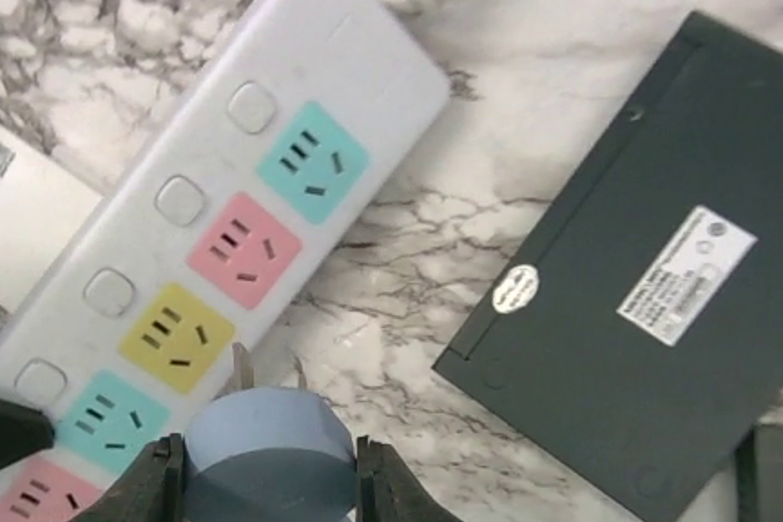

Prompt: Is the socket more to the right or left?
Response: left

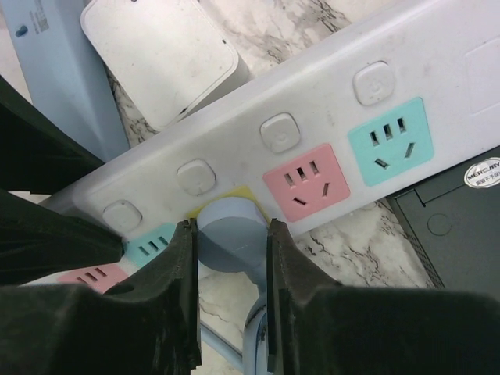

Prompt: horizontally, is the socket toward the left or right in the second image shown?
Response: right

